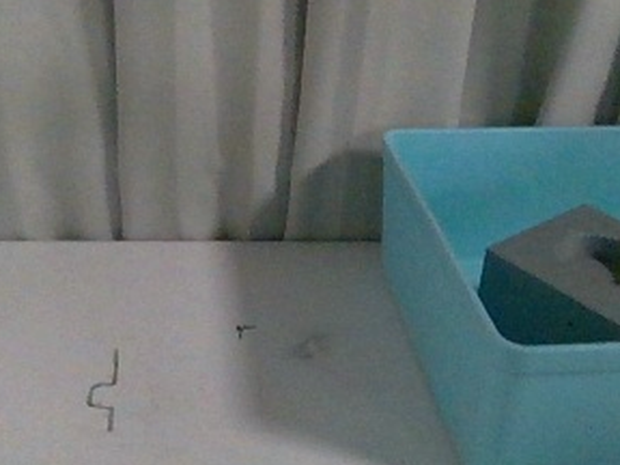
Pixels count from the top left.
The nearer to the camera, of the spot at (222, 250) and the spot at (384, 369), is the spot at (384, 369).
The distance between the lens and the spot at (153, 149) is 57.7 centimeters.
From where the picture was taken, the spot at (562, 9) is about 56.9 centimeters away.
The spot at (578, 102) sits 60.3 centimeters from the camera.
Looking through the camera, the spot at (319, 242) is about 64.1 centimeters away.
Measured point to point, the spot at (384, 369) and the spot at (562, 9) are 25.8 centimeters apart.
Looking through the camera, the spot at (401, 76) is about 56.7 centimeters away.
